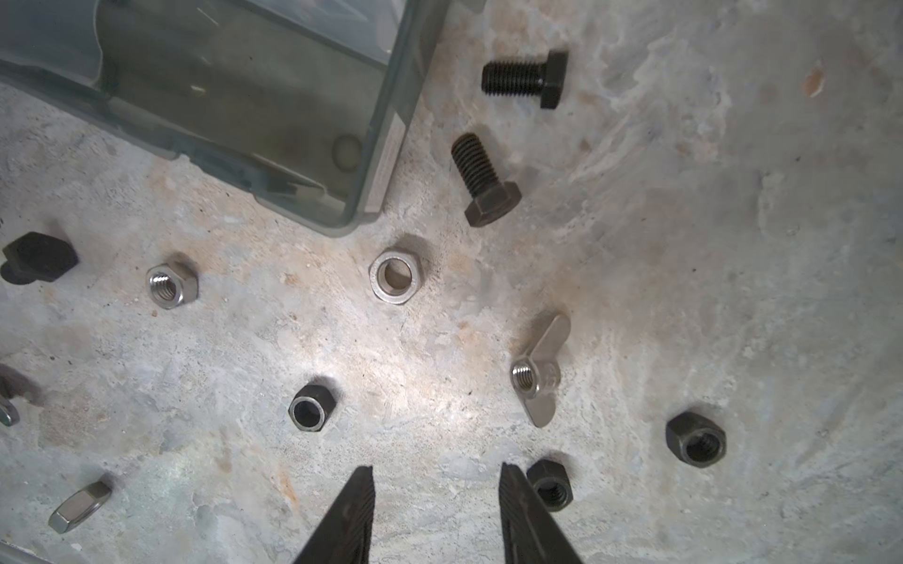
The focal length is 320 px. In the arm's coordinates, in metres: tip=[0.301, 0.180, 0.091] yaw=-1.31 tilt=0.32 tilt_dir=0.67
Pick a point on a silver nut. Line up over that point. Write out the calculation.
Silver nut: at (170, 278)
Going straight down, the gripper lands at: (450, 378)
Gap right in the picture ≈ -0.146 m
Gap up in the picture ≈ 0.049 m
Picture right, in the arm's axes = (cos(yaw), sin(yaw)) = (cos(-1.31), sin(-1.31)) = (0.258, -0.966)
Picture up, in the arm's axes = (-sin(yaw), cos(yaw)) = (0.966, 0.258)
Move = gap right × picture right + gap up × picture up = -0.146 × (0.258, -0.966) + 0.049 × (0.966, 0.258) = (0.010, 0.154) m
Target = tip + move = (0.301, 0.180) + (0.010, 0.154) = (0.311, 0.334) m
Distance to move = √(0.010² + 0.154²) = 0.154 m
Lined up before moving (within 0.02 m)? 0.154 ≥ 0.02, so no
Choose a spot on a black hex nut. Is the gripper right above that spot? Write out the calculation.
Black hex nut: at (547, 474)
Going straight down, the gripper lands at: (450, 378)
Gap right in the picture ≈ 0.051 m
Gap up in the picture ≈ -0.043 m
Picture right, in the arm's axes = (cos(yaw), sin(yaw)) = (cos(-1.31), sin(-1.31)) = (0.258, -0.966)
Picture up, in the arm's axes = (-sin(yaw), cos(yaw)) = (0.966, 0.258)
Move = gap right × picture right + gap up × picture up = 0.051 × (0.258, -0.966) + (-0.043) × (0.966, 0.258) = (-0.028, -0.060) m
Target = tip + move = (0.301, 0.180) + (-0.028, -0.060) = (0.273, 0.120) m
Distance to move = √((-0.028)² + (-0.060)²) = 0.066 m
Lined up (within 0.02 m)? 0.066 ≥ 0.02, so no
